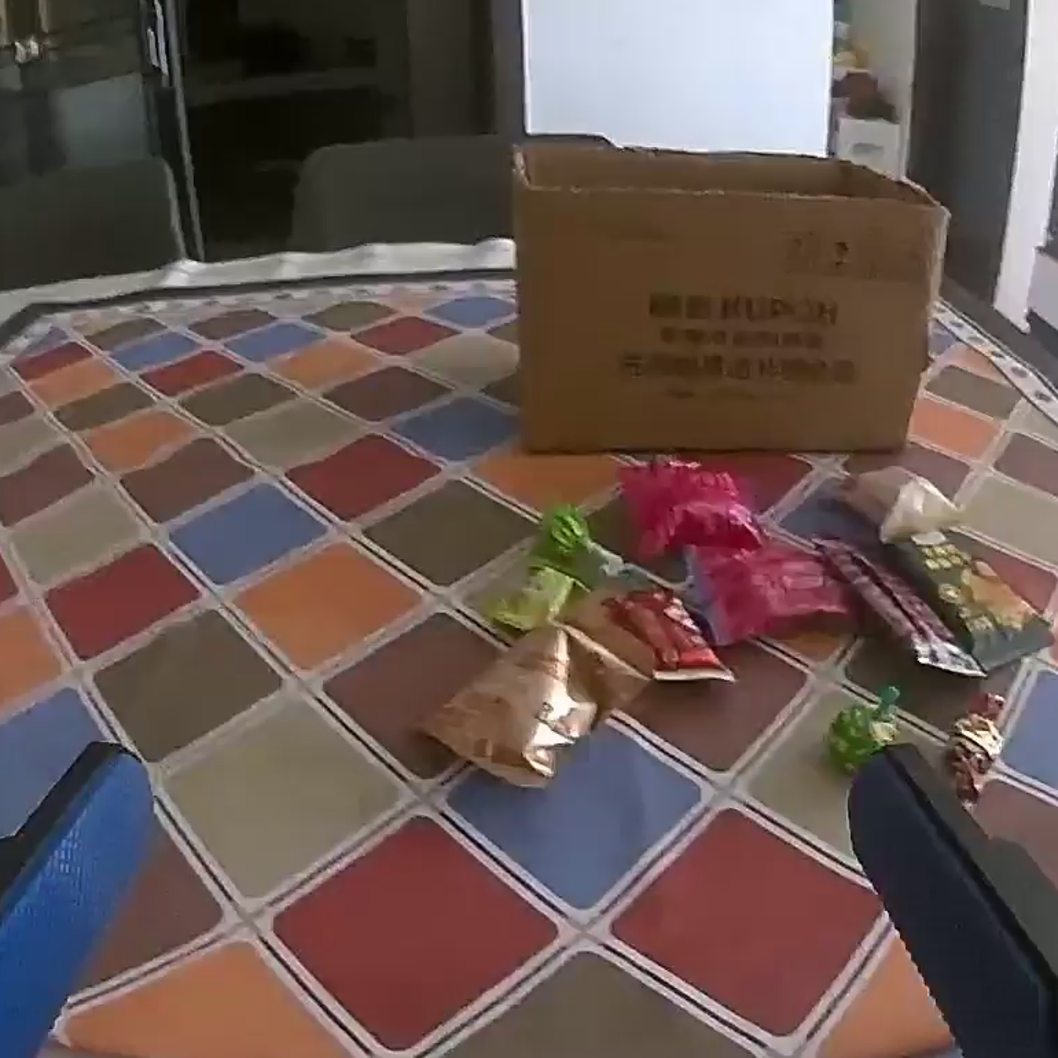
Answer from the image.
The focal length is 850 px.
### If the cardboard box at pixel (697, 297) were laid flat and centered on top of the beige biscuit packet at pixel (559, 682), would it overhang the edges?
Yes.

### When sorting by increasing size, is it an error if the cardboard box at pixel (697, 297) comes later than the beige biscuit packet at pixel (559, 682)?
No.

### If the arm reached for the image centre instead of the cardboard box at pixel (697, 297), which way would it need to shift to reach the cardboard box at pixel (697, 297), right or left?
Right.

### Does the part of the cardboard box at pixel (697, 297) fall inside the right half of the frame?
Yes.

